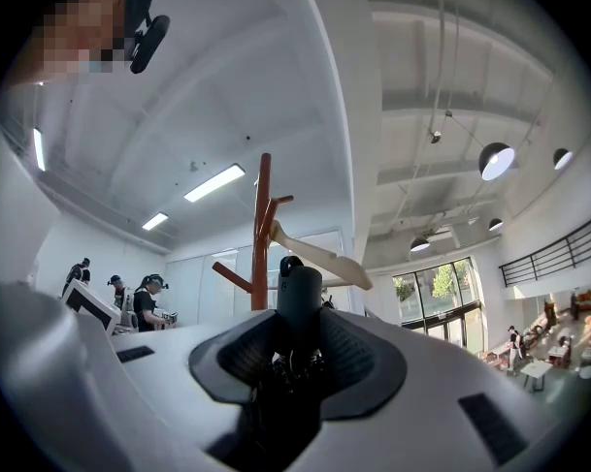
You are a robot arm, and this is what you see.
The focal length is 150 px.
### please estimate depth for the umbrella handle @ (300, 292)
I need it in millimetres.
102 mm

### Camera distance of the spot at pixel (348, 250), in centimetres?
211.9 cm

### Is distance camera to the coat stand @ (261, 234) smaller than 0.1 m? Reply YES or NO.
NO

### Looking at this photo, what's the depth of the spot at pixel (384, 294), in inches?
156.0 in

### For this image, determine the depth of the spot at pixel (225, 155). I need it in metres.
2.377 m

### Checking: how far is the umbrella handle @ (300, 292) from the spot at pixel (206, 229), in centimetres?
435.6 cm

